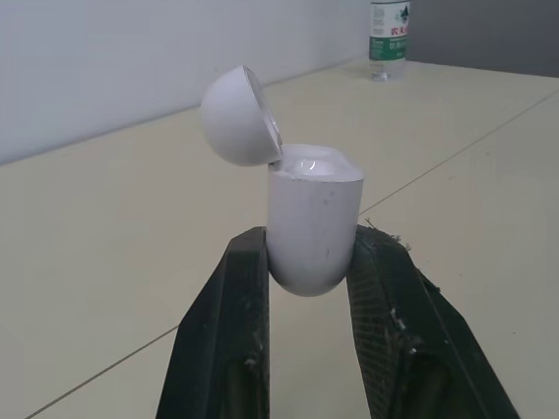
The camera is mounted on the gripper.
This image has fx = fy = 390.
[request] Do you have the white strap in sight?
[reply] Nope.
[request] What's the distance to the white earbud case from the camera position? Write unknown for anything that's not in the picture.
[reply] About 7.9 cm.
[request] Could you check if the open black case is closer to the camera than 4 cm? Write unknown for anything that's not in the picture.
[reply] unknown
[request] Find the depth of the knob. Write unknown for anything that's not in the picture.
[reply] unknown
